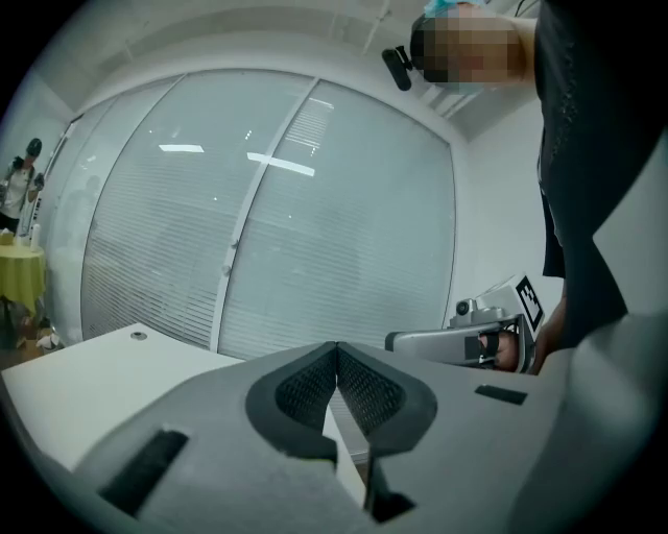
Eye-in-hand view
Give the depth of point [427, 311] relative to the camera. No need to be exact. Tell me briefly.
71 centimetres or so.
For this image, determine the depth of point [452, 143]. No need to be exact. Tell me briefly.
Approximately 88 centimetres.
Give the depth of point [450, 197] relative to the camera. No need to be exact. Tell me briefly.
Looks like 81 centimetres.
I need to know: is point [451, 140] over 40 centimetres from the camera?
Yes.
